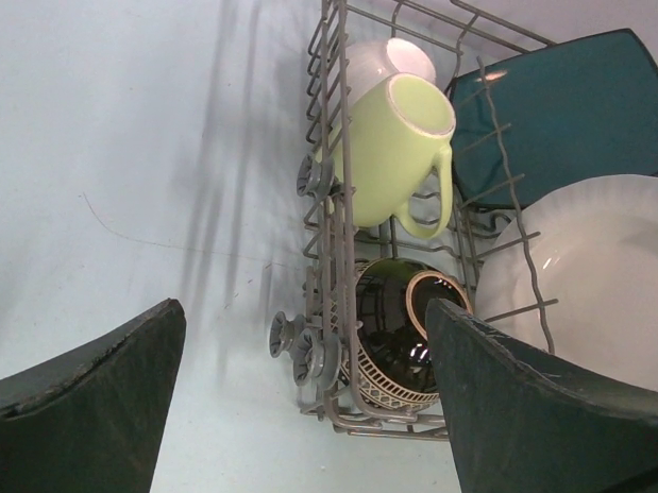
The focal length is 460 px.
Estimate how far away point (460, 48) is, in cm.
57.3
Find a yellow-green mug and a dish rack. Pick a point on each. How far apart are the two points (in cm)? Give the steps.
Yellow-green mug: at (403, 116), depth ≈ 30.2 cm
Dish rack: at (334, 319), depth ≈ 26.9 cm
Gap across the image ≈ 13.8 cm
Depth gap = 30.2 - 26.9 = 3.3 cm
Distance = sqrt(gap across the image^2 + depth gap^2) = sqrt(13.8^2 + 3.3^2) = 14.2 cm
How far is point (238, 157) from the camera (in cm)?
38.1
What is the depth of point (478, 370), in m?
0.103
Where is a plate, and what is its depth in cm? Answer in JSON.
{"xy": [644, 250], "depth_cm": 31.2}
